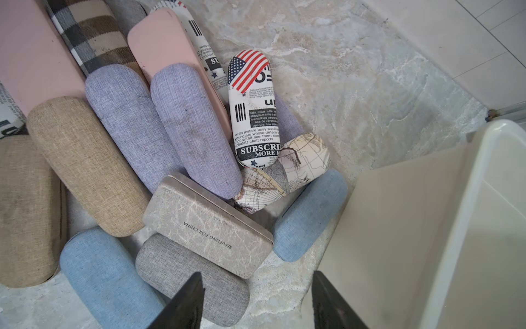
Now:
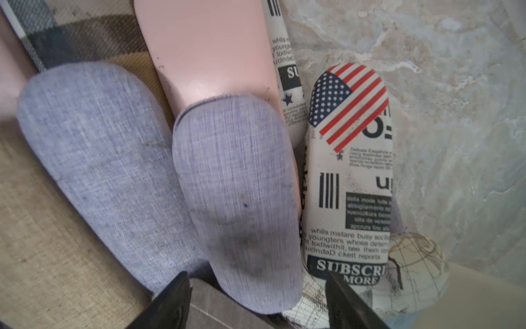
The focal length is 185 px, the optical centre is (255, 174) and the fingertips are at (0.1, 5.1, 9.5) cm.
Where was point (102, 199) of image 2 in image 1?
[122, 125]
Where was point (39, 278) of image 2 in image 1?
[96, 168]
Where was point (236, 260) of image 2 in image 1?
[191, 147]
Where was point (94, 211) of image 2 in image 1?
[118, 133]
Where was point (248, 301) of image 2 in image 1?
[208, 183]
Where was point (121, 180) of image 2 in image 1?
[130, 114]
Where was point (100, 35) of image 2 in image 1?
[114, 57]
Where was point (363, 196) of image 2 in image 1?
[258, 110]
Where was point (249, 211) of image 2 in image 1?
[188, 113]
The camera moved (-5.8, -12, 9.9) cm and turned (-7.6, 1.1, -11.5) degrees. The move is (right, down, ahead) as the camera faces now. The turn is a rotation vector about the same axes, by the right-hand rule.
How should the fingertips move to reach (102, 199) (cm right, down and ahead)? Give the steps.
In image 1: (122, 125)
Lens distortion: small, but non-square pixels can throw off triangulation
Estimated depth ≈ 9.8 cm
Right of the camera = (x − centre x) × depth ÷ focal length = (102 − 255) × 9.8 ÷ 185 = -8.1 cm
Down from the camera = (y − centre y) × depth ÷ focal length = (199 − 174) × 9.8 ÷ 185 = 1.3 cm
Offset = (right, down, depth) − fingertips = (-8.1, 1.3, 9.8) − (0.1, 5.1, 9.5) = (-8.2, -3.8, 0.3) cm
Would closing now pinch that exact spot? no
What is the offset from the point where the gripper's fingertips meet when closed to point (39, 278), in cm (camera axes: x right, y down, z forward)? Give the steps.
In image 1: (96, 168)
Lens distortion: small
Without the rotation = (96, 168) rotated by (7.6, -1.1, 11.5) degrees = (93, 109)
Disparity in y = 109 − 278 = -169 px
Pixels from centre = 109 − 174 = -65 px
Depth = (focal length × move down − pixels from centre × move ahead) ÷ disparity = (185 × (-12) − (-65) × 9.9) ÷ (-169) = (-2220 − (-643.5)) ÷ (-169) = -1576.5 ÷ (-169) = 9.3 cm
Right of the camera ≈ -10.9 cm
Down from the camera ≈ 4.9 cm
Offset = (right, down, depth) − fingertips = (-10.9, 4.9, 9.3) − (0.1, 5.1, 9.5) = (-11.0, -0.2, -0.2) cm
Would closing now pinch that exact spot? no
